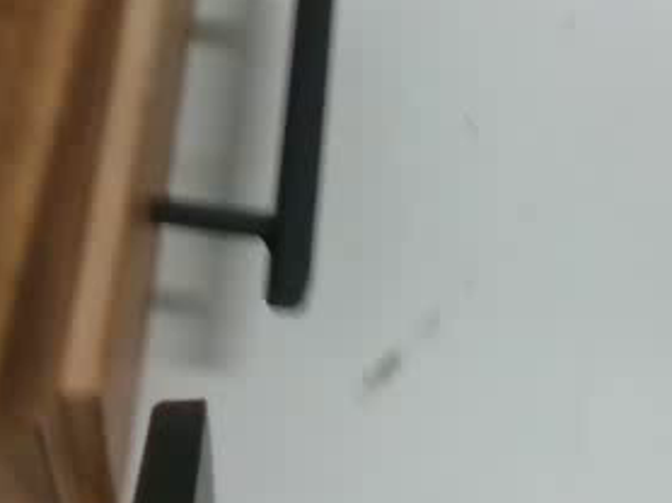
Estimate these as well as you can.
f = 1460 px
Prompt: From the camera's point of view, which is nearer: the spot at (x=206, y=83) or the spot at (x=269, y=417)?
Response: spot at (x=269, y=417)

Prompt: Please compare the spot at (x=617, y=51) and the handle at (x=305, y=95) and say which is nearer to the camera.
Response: handle at (x=305, y=95)

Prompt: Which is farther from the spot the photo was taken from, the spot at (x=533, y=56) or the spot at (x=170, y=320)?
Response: spot at (x=533, y=56)

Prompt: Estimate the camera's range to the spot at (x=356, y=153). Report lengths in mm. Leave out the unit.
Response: 550

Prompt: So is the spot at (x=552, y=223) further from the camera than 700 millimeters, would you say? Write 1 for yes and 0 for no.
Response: 0

